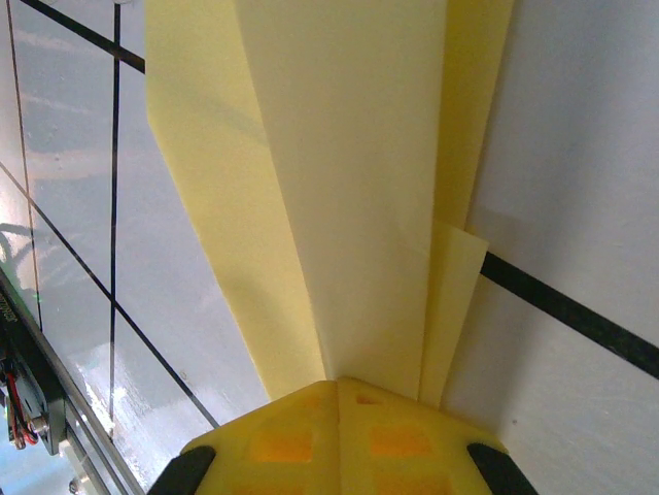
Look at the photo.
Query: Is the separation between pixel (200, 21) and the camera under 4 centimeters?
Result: no
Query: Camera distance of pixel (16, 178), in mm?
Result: roughly 227 millimeters
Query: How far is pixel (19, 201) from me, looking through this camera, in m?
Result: roughly 0.234 meters
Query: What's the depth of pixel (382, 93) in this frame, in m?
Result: roughly 0.066 meters
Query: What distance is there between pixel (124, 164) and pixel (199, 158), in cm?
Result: roughly 4.9 centimeters
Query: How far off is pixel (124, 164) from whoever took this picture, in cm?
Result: roughly 13.9 centimeters
